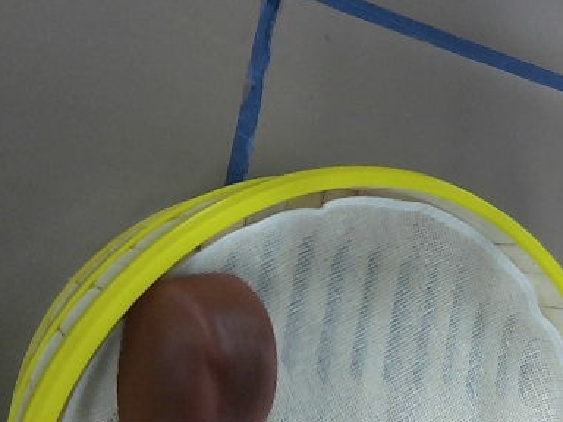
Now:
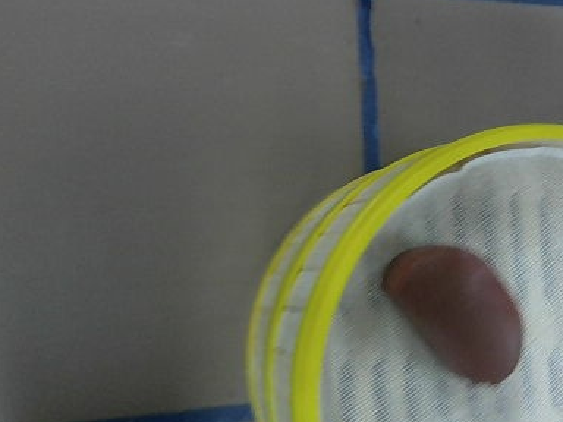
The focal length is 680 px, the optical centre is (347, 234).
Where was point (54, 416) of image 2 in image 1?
out of view
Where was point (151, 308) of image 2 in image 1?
out of view
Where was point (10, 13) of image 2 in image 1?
out of view
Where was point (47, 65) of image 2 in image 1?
out of view
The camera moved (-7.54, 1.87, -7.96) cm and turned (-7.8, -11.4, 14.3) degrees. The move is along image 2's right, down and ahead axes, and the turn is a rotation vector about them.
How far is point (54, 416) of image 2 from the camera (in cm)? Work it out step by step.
Same point in image 1: out of view, so can't triangulate
Depth ≈ 36.5 cm
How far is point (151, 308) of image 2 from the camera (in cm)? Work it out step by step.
Same point in image 1: out of view, so can't triangulate
Depth ≈ 37.5 cm
